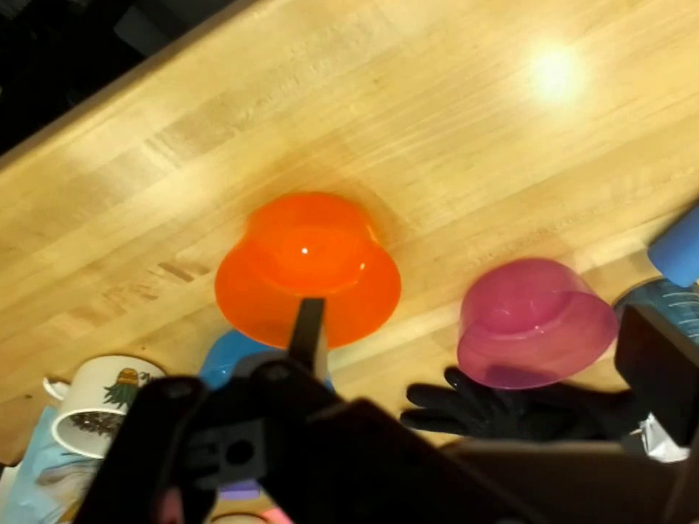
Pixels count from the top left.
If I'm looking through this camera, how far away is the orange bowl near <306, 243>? Close to 37.3 cm.
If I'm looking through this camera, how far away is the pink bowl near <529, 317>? Close to 44.0 cm.
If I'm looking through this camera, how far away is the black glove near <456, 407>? Close to 50.9 cm.
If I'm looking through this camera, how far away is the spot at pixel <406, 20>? Close to 27.5 cm.
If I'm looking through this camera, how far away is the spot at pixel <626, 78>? Close to 29.9 cm.
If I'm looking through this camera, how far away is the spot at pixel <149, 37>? Close to 122.2 cm.
